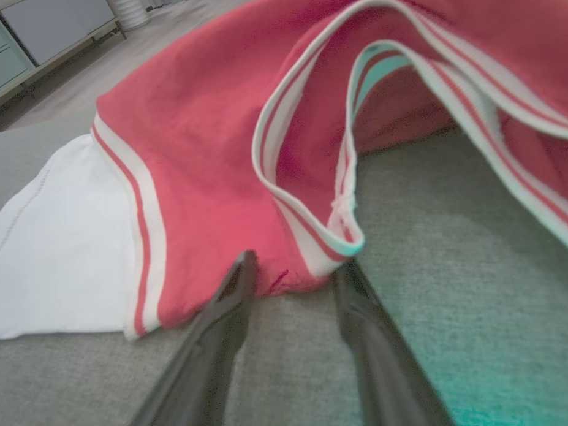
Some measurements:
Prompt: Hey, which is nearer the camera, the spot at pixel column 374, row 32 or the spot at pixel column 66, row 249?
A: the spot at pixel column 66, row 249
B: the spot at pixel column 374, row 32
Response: B

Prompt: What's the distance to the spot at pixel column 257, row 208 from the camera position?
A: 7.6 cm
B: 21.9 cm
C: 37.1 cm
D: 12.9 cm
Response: D

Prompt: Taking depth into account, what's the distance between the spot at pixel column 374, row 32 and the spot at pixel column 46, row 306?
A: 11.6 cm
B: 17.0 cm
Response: B

